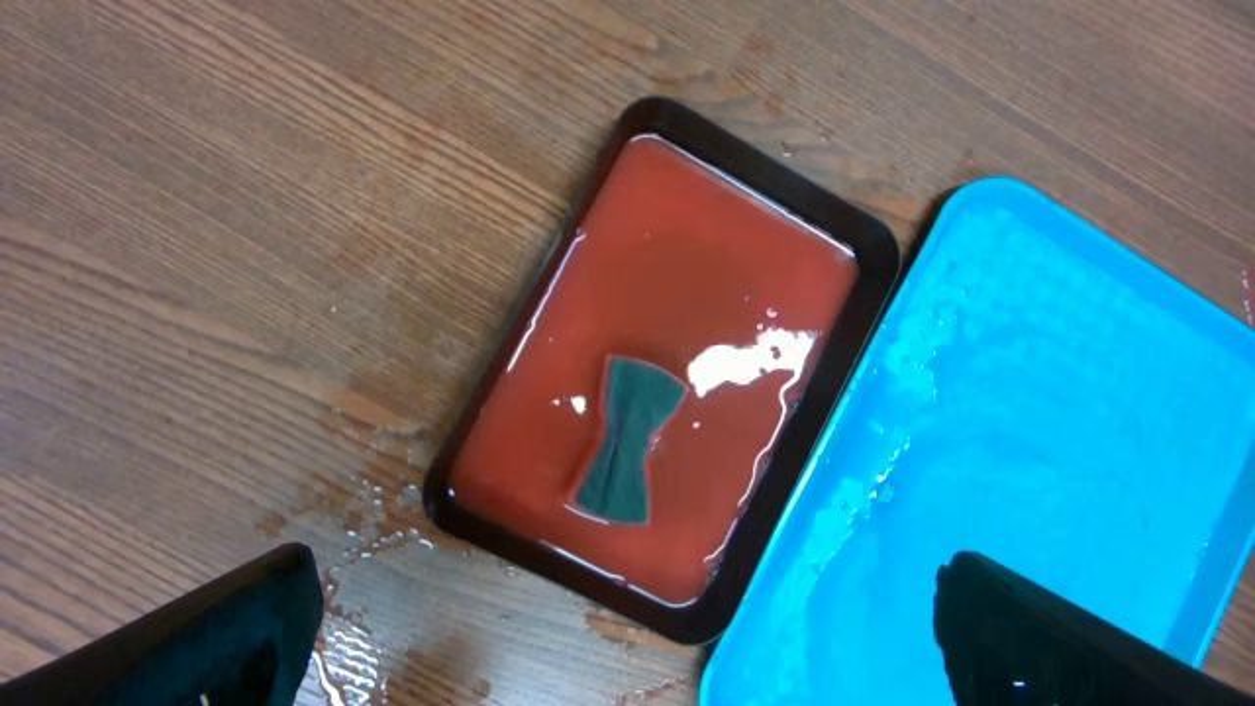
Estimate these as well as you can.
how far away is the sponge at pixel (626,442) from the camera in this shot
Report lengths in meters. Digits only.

0.387

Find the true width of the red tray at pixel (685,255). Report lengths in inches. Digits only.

7.8

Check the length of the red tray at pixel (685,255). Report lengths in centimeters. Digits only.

29.3

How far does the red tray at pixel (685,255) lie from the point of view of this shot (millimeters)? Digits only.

397

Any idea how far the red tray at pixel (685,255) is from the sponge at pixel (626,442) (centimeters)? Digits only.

12.0

